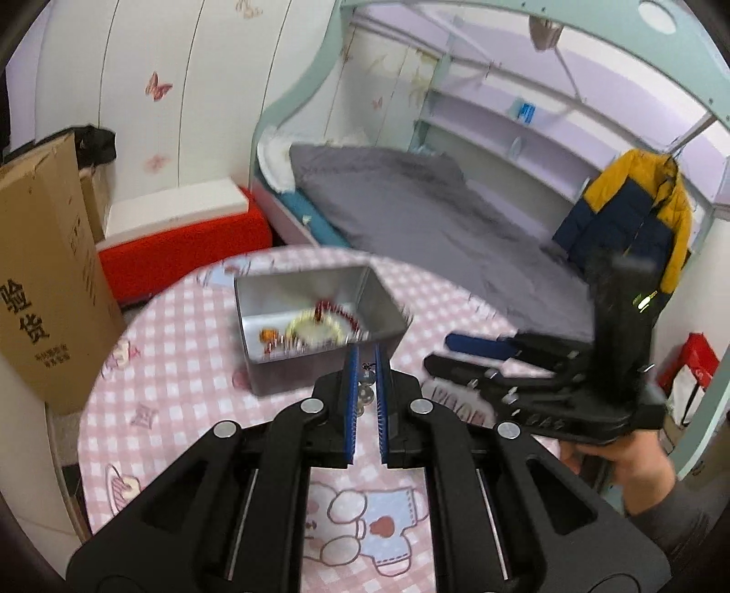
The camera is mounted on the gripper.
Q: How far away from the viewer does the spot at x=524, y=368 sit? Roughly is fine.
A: 331 millimetres
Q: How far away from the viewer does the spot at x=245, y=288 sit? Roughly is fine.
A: 250 millimetres
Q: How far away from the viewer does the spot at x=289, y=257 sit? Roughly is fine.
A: 374 millimetres
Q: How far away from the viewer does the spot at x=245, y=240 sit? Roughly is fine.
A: 1125 millimetres
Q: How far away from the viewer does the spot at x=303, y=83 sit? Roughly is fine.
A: 1104 millimetres
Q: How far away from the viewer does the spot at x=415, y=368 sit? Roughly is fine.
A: 296 millimetres
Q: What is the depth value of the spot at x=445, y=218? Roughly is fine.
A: 1116 millimetres
